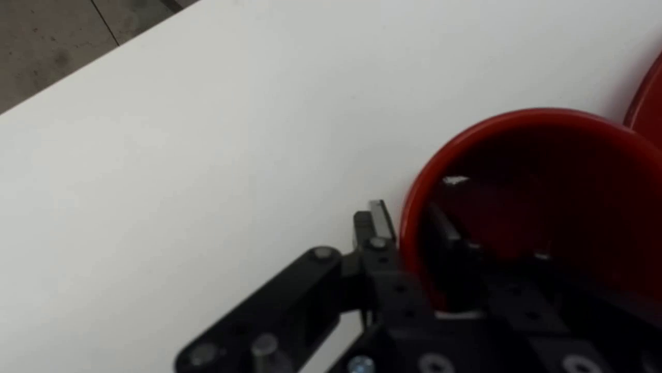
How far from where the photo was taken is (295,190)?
216 mm

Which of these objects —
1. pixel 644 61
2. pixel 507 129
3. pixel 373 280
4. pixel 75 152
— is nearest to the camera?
pixel 373 280

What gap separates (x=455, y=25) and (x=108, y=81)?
20.5 centimetres

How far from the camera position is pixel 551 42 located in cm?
19.8

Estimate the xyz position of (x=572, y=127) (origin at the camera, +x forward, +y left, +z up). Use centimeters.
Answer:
(13.1, -8.3, 2.1)

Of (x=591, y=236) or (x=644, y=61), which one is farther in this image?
(x=644, y=61)

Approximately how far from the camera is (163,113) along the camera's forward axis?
0.740ft

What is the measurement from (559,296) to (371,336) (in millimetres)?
60

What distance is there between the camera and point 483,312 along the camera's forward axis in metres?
0.103

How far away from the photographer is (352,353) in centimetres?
8.8

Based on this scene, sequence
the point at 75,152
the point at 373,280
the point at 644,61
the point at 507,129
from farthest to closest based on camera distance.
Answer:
the point at 75,152 > the point at 644,61 > the point at 507,129 > the point at 373,280

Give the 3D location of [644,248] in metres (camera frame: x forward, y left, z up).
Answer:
(0.149, -0.122, -0.024)

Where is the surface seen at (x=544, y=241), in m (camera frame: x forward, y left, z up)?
(0.193, -0.108, -0.027)

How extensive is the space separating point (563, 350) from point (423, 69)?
0.161 metres

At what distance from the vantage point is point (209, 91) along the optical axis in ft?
0.728

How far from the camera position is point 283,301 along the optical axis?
99mm

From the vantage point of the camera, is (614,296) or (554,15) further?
(554,15)

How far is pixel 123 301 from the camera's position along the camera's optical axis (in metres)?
0.230

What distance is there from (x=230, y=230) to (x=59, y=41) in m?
1.260

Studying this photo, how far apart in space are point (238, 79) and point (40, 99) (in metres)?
0.129

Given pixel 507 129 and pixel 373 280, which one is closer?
pixel 373 280

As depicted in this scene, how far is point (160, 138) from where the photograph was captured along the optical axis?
0.226 metres

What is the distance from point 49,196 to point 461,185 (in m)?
0.245
